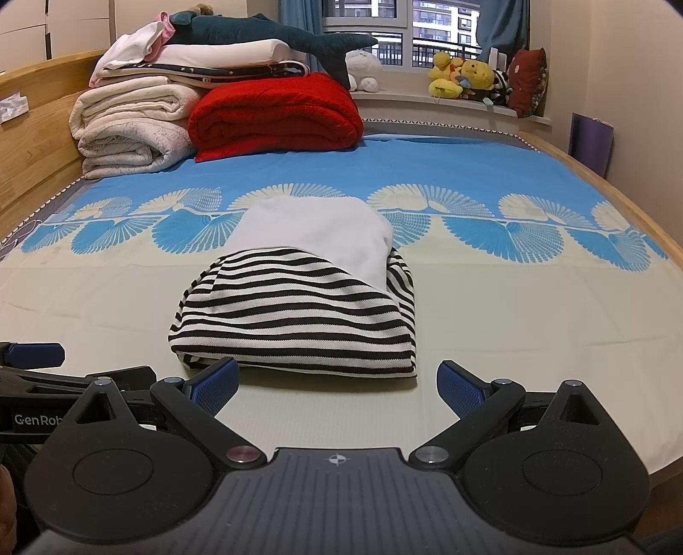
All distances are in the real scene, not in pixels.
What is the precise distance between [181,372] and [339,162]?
2.503 feet

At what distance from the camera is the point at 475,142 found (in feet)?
3.698

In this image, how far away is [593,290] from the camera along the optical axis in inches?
17.34

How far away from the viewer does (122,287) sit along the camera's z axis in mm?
479

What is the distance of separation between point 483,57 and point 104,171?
2120 mm

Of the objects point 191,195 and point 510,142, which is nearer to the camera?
point 191,195

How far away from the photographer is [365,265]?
0.372 metres

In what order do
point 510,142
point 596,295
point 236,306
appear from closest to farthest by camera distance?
point 236,306
point 596,295
point 510,142

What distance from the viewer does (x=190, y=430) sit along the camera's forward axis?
0.063 m

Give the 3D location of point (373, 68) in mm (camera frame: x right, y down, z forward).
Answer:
(166, -1048, 1278)

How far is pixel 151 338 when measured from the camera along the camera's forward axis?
1.255 ft

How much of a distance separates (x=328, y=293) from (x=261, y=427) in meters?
0.156

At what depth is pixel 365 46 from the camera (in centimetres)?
88.4

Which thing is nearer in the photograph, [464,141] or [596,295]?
[596,295]

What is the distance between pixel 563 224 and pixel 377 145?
684 mm

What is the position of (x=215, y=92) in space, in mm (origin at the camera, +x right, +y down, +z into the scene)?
(-419, -662, 890)

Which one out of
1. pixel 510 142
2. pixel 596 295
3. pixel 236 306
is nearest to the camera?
pixel 236 306

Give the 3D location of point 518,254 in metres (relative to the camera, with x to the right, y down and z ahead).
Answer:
(0.331, -0.061, 0.523)

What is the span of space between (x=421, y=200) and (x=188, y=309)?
549mm

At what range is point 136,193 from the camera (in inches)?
32.61

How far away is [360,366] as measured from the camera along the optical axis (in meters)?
0.309

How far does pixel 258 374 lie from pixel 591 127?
1.591 m

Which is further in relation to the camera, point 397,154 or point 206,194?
point 397,154
